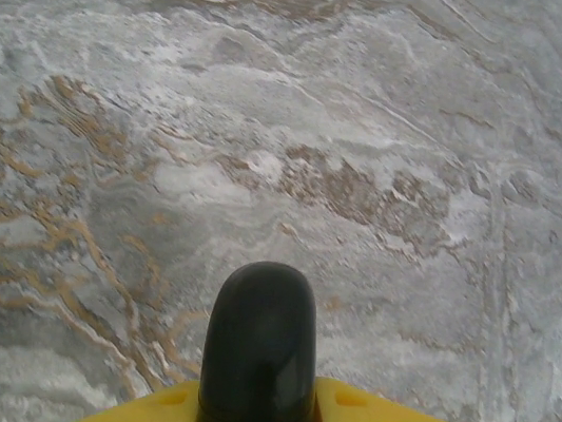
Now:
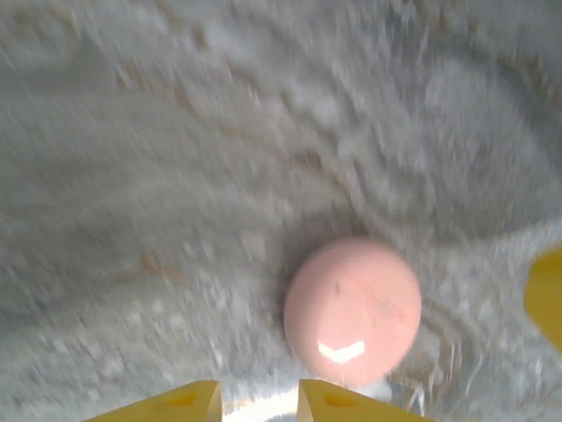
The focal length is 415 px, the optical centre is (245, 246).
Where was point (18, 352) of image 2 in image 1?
out of view
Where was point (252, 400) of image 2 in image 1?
out of view
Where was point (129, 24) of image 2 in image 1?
out of view
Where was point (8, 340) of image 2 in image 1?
out of view
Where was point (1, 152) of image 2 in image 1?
out of view
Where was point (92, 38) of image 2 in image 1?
out of view
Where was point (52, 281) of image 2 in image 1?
out of view
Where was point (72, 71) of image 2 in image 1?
out of view
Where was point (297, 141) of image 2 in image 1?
out of view
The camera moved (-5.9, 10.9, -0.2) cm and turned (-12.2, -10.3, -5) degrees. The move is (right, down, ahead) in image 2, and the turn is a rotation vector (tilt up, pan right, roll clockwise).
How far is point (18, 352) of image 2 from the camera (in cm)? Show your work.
Same point in image 1: out of view, so can't triangulate
Depth ≈ 11.3 cm
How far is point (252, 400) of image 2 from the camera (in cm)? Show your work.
Same point in image 1: out of view, so can't triangulate
Depth ≈ 14.3 cm
